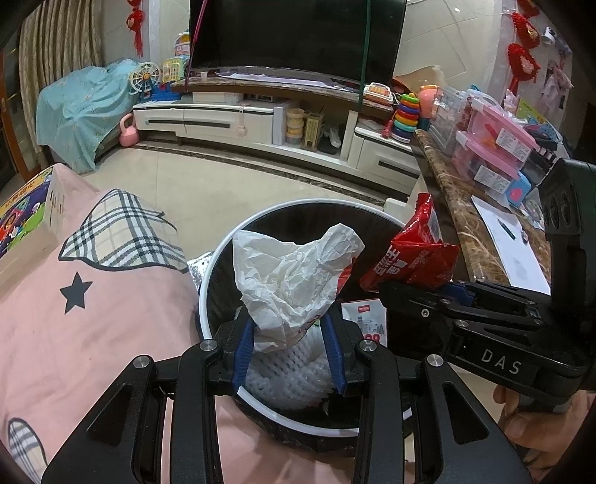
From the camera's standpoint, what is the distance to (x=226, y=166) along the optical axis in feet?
3.94

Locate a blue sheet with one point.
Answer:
(82, 111)

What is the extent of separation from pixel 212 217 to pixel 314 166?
59.2 centimetres

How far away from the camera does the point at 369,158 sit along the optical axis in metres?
0.98

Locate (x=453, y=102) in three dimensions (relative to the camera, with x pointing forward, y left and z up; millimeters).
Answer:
(430, -479, 407)

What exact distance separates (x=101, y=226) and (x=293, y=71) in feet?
3.96

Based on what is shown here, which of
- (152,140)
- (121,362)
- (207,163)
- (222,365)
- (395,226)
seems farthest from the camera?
(152,140)

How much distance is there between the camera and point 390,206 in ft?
2.86

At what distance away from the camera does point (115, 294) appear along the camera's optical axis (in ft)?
0.53

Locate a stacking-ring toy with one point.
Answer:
[405, 115]

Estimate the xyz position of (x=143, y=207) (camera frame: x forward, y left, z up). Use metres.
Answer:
(0.271, 0.198, 0.052)

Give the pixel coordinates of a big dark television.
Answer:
[298,33]

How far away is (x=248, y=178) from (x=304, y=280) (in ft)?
3.63

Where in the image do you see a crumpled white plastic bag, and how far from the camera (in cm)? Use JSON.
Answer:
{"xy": [294, 276], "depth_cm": 10.3}

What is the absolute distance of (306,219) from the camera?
0.23 metres

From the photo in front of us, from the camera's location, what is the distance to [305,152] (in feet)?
3.67

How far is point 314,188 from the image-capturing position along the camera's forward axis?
1103 millimetres

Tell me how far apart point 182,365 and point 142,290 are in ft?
0.45

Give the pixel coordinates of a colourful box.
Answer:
(26, 220)

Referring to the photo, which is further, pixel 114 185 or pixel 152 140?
pixel 152 140

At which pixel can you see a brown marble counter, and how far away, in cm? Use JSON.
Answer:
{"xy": [465, 208], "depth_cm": 34.3}

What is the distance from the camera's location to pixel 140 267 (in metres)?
0.18
